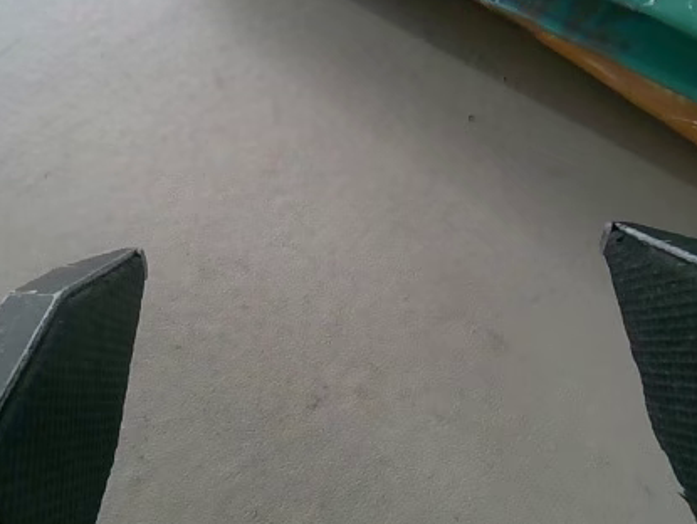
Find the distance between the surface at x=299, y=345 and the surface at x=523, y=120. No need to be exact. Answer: 8 centimetres.
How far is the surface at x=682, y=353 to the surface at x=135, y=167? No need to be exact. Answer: 12 centimetres.
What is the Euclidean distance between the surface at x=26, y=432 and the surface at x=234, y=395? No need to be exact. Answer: 6 centimetres.
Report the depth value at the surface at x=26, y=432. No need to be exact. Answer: 6 centimetres.
